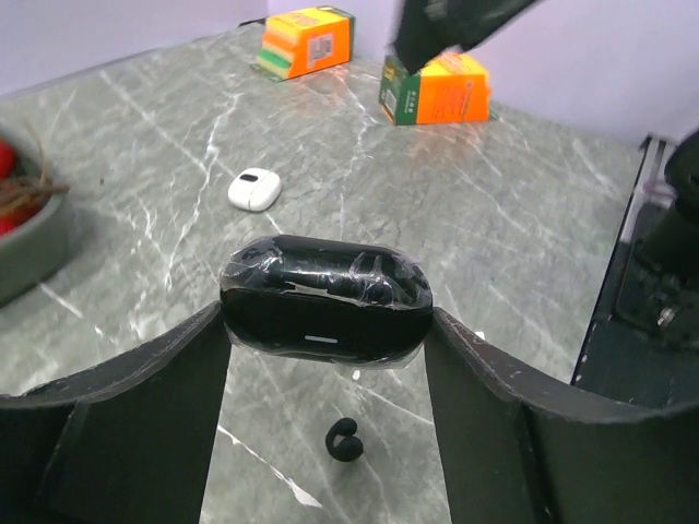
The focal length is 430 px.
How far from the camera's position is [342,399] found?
0.295 m

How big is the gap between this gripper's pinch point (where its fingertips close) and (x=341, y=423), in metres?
0.152

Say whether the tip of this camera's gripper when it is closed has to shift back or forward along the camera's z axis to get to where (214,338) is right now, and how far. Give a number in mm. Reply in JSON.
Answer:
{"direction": "back", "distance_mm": 19}

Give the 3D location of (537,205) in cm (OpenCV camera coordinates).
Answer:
(20.9, -6.5, 46.9)

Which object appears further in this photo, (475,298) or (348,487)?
(475,298)

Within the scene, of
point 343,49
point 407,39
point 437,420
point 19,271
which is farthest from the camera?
point 343,49

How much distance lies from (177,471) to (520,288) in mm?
341

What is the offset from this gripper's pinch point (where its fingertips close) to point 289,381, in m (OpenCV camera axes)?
(-0.035, 0.065, 0.152)

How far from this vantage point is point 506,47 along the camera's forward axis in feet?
2.088

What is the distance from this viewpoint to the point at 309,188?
0.460 m

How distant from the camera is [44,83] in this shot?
0.592 m

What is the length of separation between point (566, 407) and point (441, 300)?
0.298 m

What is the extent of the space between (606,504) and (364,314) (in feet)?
0.255

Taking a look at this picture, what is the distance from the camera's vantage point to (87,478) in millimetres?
67

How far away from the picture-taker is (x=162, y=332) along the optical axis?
1.053 feet

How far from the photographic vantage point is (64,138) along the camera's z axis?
19.40 inches

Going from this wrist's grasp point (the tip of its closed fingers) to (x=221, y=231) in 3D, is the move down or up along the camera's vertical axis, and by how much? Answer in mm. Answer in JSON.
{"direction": "up", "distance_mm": 48}

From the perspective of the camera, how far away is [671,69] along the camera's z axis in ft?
1.791

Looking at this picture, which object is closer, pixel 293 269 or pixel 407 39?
pixel 293 269

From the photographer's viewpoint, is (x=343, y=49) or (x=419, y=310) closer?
(x=419, y=310)

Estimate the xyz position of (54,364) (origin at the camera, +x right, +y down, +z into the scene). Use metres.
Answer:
(-0.206, 0.070, 0.296)

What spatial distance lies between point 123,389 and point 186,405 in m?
0.031

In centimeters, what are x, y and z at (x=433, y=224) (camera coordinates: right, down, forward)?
(8.6, -4.1, 43.2)

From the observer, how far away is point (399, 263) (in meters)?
0.128

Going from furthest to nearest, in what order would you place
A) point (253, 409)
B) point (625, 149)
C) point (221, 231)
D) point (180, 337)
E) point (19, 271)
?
point (625, 149)
point (221, 231)
point (19, 271)
point (253, 409)
point (180, 337)

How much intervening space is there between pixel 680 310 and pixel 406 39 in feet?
1.145

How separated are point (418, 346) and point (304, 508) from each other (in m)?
0.170
